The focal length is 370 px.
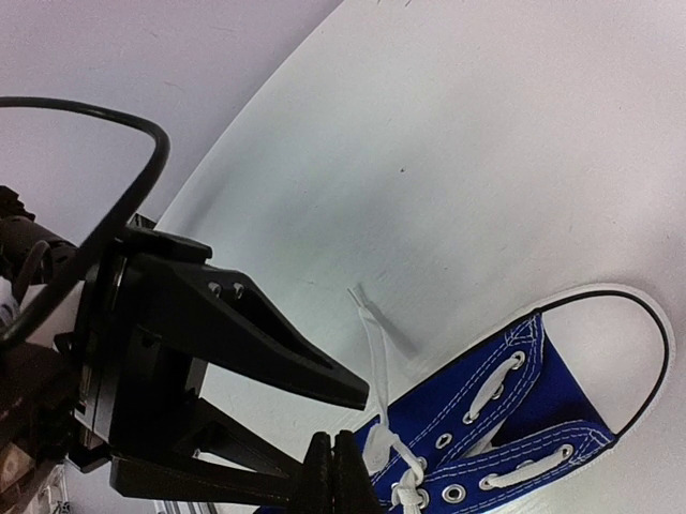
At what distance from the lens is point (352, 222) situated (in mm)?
302

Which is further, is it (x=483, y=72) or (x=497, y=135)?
(x=483, y=72)

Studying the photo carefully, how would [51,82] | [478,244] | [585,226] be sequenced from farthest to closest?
[51,82] → [478,244] → [585,226]

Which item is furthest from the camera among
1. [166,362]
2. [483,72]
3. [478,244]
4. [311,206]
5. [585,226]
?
[311,206]

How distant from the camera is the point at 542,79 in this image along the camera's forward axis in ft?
0.760

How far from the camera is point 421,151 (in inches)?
11.15

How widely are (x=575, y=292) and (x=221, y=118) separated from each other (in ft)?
1.763

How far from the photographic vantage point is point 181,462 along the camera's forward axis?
11.1cm

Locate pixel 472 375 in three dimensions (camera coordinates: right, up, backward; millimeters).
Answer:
(69, -59, -172)

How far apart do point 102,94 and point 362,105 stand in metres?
0.381

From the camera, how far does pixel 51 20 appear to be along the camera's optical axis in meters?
0.321

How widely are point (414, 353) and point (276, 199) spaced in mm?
225

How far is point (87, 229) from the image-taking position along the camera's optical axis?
54.8cm

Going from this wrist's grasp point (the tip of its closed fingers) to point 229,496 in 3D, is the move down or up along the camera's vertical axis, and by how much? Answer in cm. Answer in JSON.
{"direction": "down", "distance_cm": 3.3}

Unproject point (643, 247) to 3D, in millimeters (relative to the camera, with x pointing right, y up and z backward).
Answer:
(174, 6, -158)

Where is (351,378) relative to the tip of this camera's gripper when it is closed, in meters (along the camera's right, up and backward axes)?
(0.003, 0.010, -0.029)

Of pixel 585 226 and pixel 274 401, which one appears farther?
pixel 274 401

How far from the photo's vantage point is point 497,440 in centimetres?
14.1

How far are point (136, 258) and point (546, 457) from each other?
0.561 feet

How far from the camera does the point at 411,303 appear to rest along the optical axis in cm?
24.3

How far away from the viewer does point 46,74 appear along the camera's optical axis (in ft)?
1.194

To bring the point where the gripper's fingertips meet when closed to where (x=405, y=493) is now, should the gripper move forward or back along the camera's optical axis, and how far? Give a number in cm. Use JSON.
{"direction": "forward", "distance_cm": 4.2}

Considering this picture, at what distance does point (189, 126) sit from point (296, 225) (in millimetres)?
310

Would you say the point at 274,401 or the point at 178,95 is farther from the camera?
the point at 178,95

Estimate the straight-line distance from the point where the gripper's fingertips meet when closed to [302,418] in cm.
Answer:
18.6

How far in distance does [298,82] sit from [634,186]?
1.339 ft

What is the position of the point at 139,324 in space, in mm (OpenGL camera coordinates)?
(-63, -21, -106)
